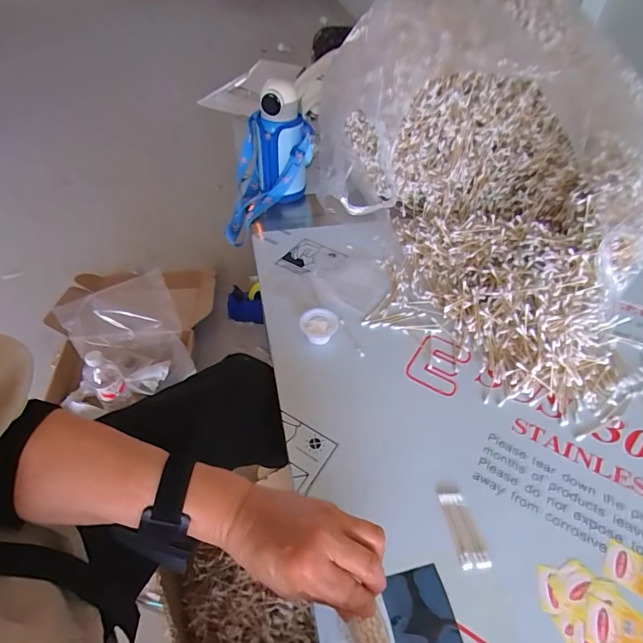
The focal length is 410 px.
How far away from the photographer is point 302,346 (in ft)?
1.929

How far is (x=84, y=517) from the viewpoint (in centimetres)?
29.9

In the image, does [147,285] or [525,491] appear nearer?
[525,491]

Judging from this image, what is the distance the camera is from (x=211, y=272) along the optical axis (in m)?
1.335

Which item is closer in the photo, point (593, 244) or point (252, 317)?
point (593, 244)

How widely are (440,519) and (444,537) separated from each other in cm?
1.8

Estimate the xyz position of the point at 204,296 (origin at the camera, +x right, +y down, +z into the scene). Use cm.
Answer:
(-38.1, -7.9, 132.1)

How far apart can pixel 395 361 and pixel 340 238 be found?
28.9 centimetres

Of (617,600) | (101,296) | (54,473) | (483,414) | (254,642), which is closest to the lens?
(54,473)

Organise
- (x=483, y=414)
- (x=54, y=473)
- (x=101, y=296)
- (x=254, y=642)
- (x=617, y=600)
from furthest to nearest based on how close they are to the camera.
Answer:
(x=101, y=296)
(x=254, y=642)
(x=483, y=414)
(x=617, y=600)
(x=54, y=473)

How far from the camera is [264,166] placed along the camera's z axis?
807 mm

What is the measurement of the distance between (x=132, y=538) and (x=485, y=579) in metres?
0.327

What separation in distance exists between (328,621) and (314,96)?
1.132 m

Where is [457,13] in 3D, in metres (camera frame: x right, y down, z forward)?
(0.204, -0.462, 0.617)

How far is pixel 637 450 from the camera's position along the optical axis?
490 mm

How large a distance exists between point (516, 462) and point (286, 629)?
0.490 meters

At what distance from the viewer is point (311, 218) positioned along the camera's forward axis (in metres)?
0.820

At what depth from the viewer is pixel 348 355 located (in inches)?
22.80

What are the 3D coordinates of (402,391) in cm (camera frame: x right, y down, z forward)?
(10.7, 9.3, 54.1)

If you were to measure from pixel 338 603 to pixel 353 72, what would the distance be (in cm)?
80.4

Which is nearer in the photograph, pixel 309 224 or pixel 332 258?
pixel 332 258

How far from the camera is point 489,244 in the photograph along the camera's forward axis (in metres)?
0.653

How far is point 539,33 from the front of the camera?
648 millimetres
